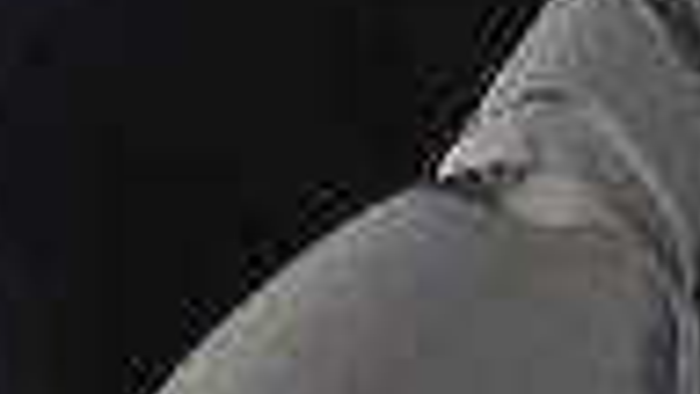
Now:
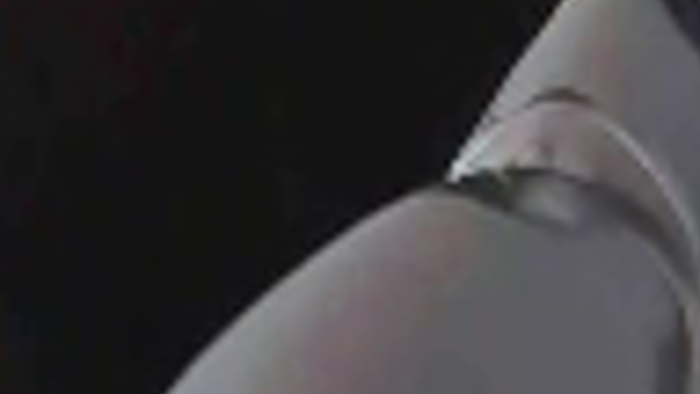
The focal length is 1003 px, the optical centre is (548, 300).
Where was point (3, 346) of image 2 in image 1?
[24, 285]
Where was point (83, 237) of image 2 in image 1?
[104, 178]
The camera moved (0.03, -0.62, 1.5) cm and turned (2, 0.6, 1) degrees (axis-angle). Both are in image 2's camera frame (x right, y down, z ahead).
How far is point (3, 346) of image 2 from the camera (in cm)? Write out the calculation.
In image 1: (24, 285)
Lens distortion: too large to triangulate
Estimated depth ~ 75.0 cm
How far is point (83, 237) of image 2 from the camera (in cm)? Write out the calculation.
In image 1: (104, 178)
Lens distortion: too large to triangulate
Estimated depth ~ 74.3 cm
